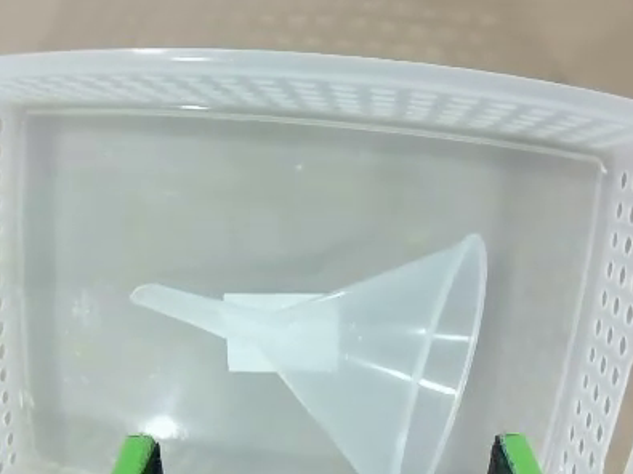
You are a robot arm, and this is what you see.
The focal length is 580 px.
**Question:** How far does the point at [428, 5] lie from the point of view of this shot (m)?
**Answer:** Roughly 0.222 m.

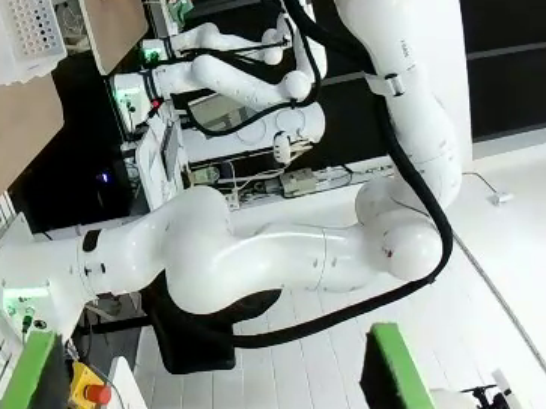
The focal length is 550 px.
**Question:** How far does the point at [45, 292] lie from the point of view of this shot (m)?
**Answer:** Roughly 0.800 m.

